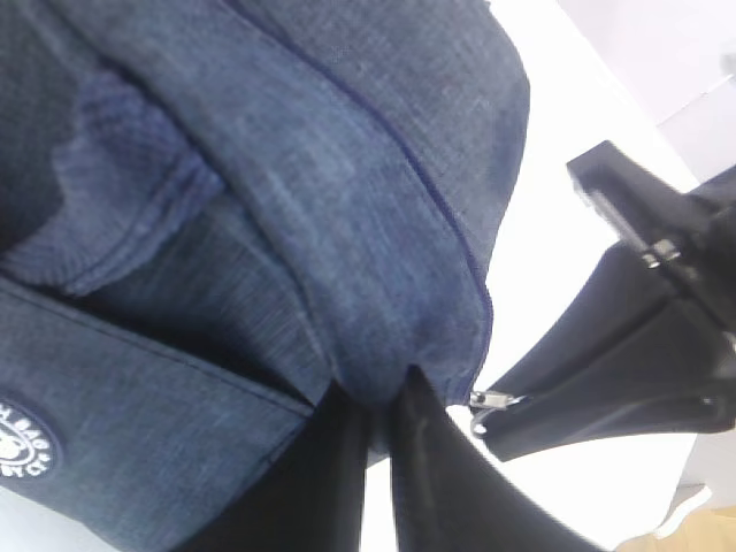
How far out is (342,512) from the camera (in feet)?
0.23

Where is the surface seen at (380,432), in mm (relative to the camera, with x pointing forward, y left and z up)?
(103, -2, -32)

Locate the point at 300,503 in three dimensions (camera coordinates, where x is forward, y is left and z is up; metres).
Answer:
(0.071, 0.008, -0.031)

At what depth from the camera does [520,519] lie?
6.7 centimetres

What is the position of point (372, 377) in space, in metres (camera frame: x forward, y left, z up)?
(0.101, -0.001, -0.022)

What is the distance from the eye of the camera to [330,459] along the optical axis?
0.268ft

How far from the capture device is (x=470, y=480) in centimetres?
7.6

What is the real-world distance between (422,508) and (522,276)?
1.052 ft

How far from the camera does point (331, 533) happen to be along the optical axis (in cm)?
6.5

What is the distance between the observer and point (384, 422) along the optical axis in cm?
10.1

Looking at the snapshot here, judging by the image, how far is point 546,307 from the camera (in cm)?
37.6

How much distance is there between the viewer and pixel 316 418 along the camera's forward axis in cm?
9.5

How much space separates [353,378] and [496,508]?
0.04 m

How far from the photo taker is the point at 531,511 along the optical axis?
0.227 feet

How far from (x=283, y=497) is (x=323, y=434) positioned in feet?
0.06
